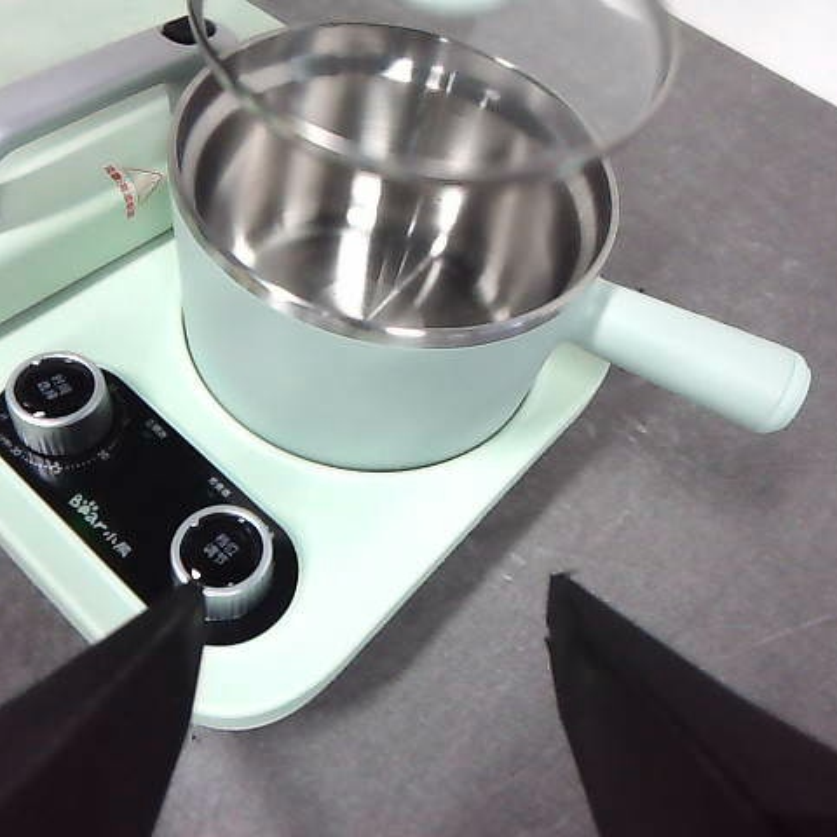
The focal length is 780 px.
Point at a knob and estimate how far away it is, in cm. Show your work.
Position in the image: (56, 393)
Opposite edges: (45, 355), (73, 454)
Span in pixels = √((73 - 45)² + (454 - 355)²) = 103 px
Real span ≈ 3.7 cm
Distance = focal length × real span / span in pixels = 780 × 3.7 / 103 = 28.0 cm
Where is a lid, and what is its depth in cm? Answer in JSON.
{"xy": [518, 88], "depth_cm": 29.9}
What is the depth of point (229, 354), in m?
0.276
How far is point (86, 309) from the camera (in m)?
0.322
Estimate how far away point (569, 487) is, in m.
0.376
